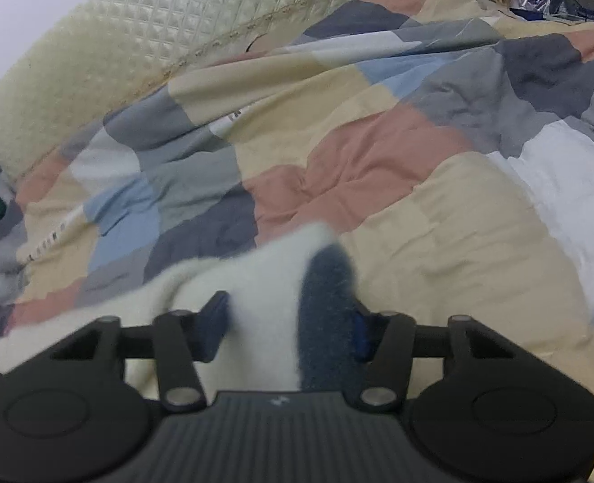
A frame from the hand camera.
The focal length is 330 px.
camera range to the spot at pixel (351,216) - 0.309 metres
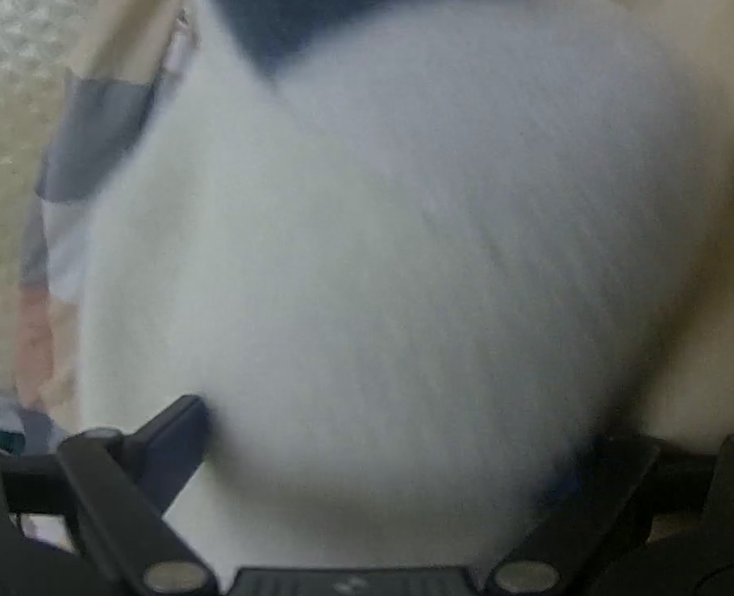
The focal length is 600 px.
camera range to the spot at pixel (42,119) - 0.924 metres
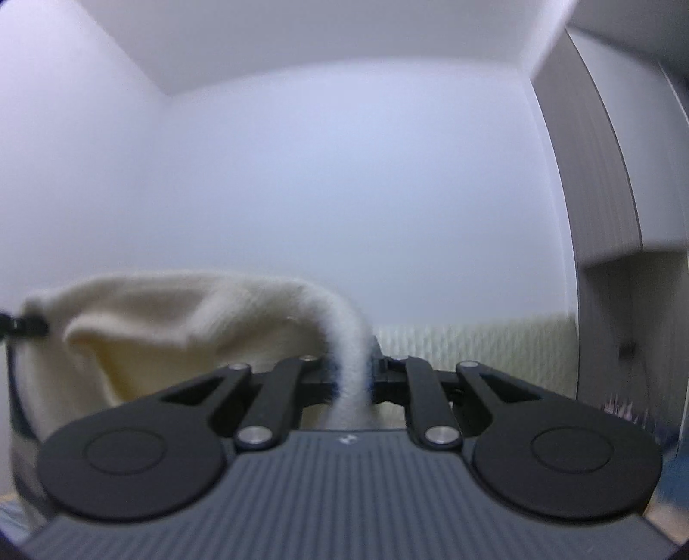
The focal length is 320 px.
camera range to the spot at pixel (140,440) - 0.046 metres
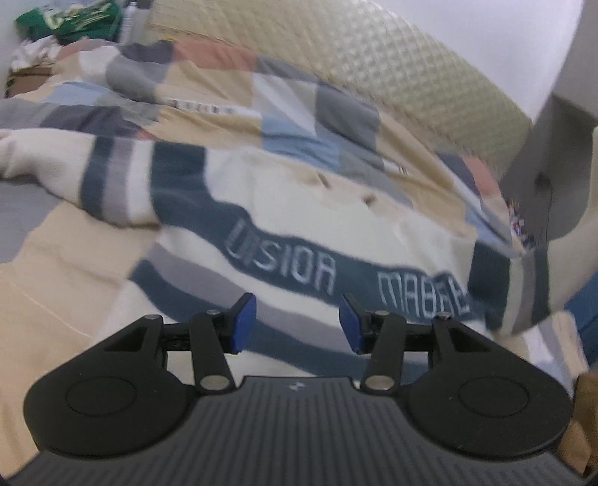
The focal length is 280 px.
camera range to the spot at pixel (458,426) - 0.040 metres
